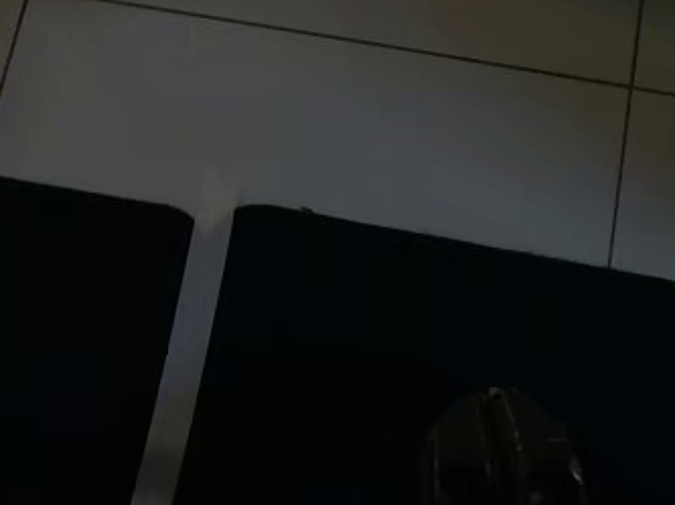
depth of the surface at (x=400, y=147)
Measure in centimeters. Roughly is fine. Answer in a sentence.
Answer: The camera sees the surface at (x=400, y=147) at a depth of 76 centimeters.
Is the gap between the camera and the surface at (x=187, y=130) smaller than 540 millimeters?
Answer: nope
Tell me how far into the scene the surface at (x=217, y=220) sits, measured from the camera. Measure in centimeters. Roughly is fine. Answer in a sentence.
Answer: The camera is separated from the surface at (x=217, y=220) by 75 centimeters.
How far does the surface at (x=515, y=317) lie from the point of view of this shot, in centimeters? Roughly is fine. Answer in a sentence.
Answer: The camera sees the surface at (x=515, y=317) at a depth of 70 centimeters.
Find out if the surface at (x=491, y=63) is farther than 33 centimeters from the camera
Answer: yep
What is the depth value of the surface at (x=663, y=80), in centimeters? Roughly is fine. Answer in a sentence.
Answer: The range from the camera to the surface at (x=663, y=80) is 78 centimeters.
